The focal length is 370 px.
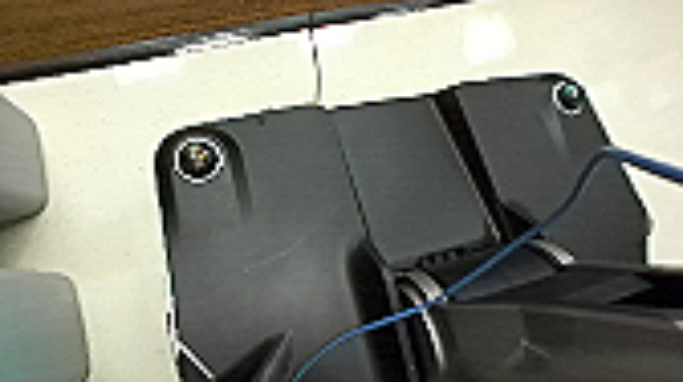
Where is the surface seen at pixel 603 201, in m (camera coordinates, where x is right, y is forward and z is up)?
(0.388, 0.545, -0.015)

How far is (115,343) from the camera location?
2.057ft

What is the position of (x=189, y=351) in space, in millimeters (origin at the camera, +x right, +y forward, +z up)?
(-159, 385, -168)

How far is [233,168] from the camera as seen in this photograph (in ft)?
1.468

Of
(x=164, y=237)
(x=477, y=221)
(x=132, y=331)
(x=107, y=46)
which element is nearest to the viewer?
(x=164, y=237)

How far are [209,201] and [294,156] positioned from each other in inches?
4.56

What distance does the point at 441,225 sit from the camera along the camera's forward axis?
0.499m

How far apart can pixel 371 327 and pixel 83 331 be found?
54.5 centimetres

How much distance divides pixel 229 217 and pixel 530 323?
0.321 metres

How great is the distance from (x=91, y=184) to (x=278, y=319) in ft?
1.586

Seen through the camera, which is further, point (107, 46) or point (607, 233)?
point (107, 46)

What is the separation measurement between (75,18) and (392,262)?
0.766 m

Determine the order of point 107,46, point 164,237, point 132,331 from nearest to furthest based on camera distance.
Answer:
point 164,237 → point 132,331 → point 107,46

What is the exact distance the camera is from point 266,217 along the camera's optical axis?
1.440ft

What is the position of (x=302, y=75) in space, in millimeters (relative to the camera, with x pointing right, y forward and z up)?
(-85, 813, 256)

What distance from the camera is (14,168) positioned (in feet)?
2.051

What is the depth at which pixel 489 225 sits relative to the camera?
20.36 inches

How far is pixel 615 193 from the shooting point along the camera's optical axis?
0.553 metres

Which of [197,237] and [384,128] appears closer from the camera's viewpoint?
[197,237]

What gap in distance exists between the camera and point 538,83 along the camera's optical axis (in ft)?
1.904

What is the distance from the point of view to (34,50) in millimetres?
735

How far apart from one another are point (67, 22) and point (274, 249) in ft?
2.193

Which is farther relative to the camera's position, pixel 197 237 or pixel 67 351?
pixel 67 351
